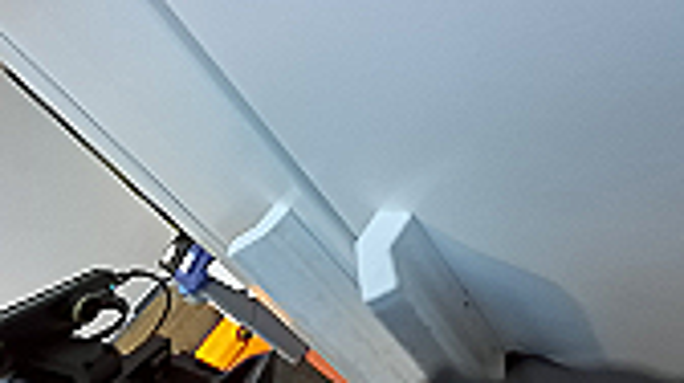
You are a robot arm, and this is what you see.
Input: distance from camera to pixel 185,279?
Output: 1.4 m
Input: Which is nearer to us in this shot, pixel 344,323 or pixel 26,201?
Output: pixel 344,323
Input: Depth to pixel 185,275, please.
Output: 1.4 m
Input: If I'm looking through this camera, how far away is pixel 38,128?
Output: 1.6 m
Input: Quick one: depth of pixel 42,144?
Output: 1.7 m
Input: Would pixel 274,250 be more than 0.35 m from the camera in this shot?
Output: no
